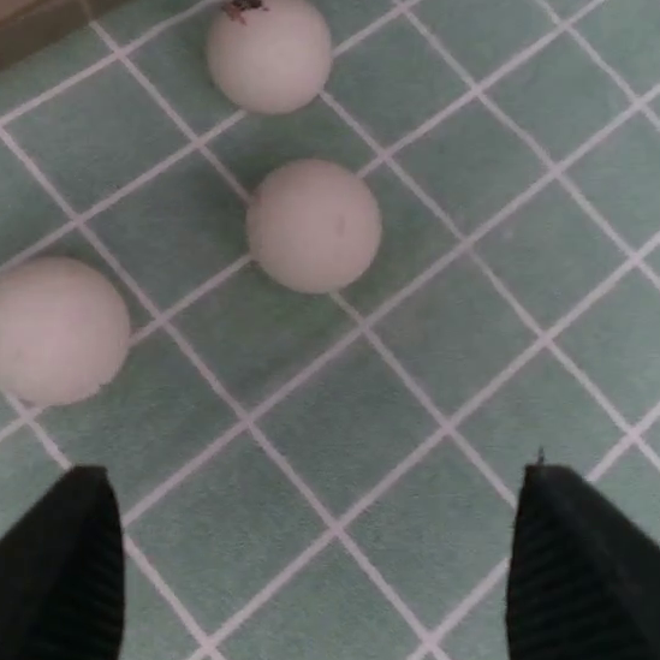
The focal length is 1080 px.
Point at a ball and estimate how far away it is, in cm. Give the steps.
Pixel: (311, 215)
Endpoints: (253, 196), (374, 257)
Size in pixels = sqrt((374 - 253)^2 + (257 - 196)^2) = 136 px
Real size ≈ 3.8 cm
Depth = focal length * real size / size in pixels = 1080 * 3.8 / 136 = 30.2 cm
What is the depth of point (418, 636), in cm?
29.5
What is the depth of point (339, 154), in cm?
35.0
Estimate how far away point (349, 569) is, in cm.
29.8
